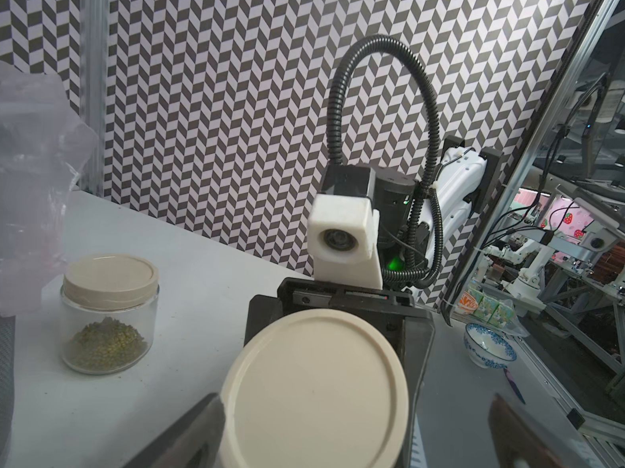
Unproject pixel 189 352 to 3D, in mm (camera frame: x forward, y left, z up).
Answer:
(381, 167, -155)

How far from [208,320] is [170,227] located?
0.338m

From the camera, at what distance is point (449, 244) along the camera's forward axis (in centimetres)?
69.0

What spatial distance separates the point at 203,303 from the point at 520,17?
82.8 cm

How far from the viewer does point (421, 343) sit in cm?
15.4

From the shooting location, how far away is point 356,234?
5.30 inches

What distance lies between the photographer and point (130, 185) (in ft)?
2.523

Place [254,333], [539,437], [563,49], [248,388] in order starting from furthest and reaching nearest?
[563,49] > [254,333] > [248,388] > [539,437]

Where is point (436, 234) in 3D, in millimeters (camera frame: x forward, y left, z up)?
(263, -128, -1)

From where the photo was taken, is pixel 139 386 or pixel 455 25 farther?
pixel 455 25

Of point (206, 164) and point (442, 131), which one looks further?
point (206, 164)

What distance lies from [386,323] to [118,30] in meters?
0.839

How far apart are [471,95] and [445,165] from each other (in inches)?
14.44

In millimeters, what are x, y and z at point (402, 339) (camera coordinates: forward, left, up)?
(157, -56, -61)

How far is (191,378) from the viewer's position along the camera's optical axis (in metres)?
0.347

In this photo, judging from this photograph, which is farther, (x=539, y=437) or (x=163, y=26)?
(x=163, y=26)

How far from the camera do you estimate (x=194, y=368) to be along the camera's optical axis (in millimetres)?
361

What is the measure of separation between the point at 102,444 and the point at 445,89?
2.553 ft

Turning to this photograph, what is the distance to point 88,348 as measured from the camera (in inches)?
12.14

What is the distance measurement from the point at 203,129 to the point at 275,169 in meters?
0.198

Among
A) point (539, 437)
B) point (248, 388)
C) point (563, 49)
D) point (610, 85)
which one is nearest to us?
point (539, 437)

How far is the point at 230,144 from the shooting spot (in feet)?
2.296

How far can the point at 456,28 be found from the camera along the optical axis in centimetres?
56.0
